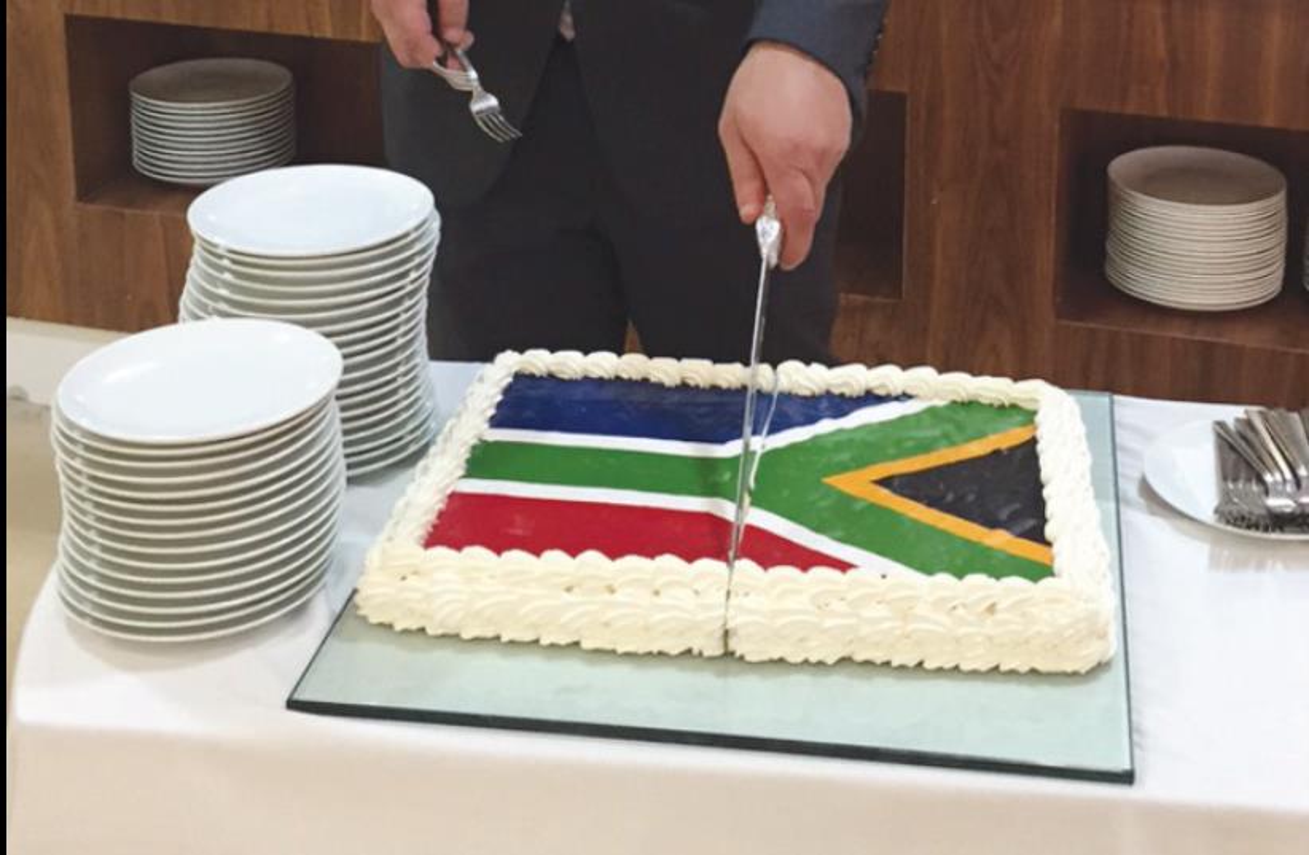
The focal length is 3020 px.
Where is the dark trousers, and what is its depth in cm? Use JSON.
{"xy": [607, 260], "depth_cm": 262.2}
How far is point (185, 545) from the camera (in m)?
1.898
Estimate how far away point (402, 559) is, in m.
1.945
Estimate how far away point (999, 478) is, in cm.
206.1
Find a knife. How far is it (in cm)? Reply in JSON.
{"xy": [754, 381], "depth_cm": 202.4}
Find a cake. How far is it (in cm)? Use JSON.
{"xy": [820, 523], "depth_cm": 199.4}
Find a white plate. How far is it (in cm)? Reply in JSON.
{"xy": [198, 381], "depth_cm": 198.5}
